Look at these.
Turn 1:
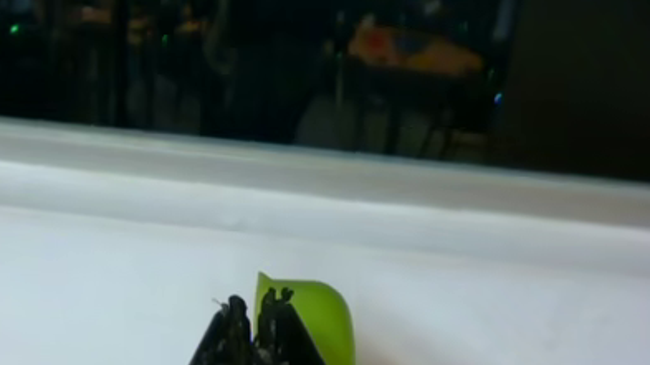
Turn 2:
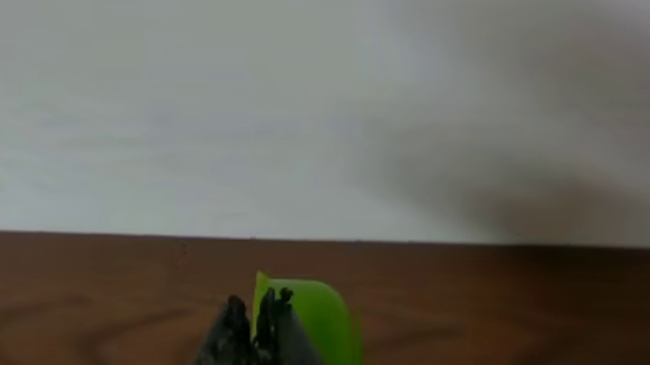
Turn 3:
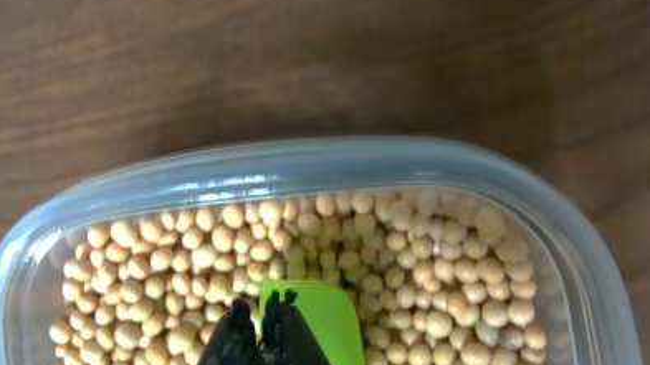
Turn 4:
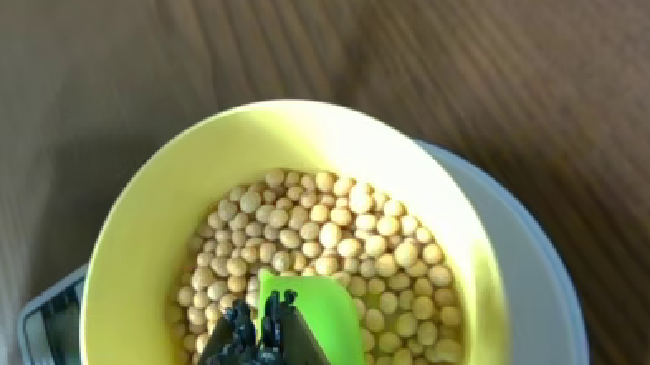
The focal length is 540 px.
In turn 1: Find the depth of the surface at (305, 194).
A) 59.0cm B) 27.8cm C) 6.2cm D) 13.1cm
B
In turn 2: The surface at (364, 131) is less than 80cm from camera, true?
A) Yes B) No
A
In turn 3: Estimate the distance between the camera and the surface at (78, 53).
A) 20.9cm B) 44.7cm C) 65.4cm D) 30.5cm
A
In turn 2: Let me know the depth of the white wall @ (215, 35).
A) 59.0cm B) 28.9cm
B
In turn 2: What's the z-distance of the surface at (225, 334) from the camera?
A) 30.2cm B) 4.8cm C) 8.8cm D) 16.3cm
C
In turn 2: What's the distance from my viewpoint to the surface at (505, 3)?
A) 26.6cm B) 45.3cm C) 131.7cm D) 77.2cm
A
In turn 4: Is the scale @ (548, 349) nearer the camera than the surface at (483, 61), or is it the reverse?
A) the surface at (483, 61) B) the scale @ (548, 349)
B
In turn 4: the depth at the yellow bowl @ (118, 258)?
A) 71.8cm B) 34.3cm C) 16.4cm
C
